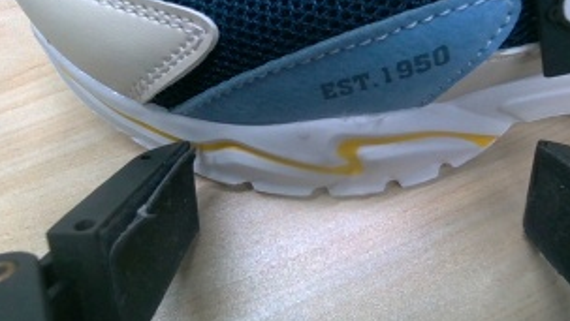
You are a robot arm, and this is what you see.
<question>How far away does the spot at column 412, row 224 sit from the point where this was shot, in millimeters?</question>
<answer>Depth: 101 millimeters.</answer>
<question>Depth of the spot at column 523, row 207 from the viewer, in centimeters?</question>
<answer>Depth: 10.0 centimeters.</answer>
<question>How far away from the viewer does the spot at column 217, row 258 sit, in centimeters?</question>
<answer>I'd estimate 10.1 centimeters.</answer>
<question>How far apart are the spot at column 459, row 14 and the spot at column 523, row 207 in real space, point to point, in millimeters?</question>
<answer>I get 59 millimeters.</answer>
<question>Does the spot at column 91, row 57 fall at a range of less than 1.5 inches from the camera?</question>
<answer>No.</answer>
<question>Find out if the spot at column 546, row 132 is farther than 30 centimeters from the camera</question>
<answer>No.</answer>
